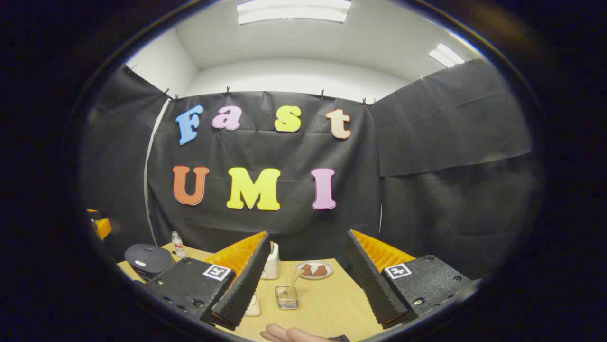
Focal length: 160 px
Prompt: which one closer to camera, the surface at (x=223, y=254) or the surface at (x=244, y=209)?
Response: The surface at (x=223, y=254).

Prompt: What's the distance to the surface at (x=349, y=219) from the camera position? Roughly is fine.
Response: 103 cm.

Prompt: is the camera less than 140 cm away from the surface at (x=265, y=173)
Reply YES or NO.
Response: YES.

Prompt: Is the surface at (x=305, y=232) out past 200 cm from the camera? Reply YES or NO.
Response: NO.

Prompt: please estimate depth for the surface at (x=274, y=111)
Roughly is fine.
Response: 106 cm.

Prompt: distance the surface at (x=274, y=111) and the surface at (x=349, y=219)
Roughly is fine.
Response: 106 cm.

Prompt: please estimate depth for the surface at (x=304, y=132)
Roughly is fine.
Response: 109 cm.

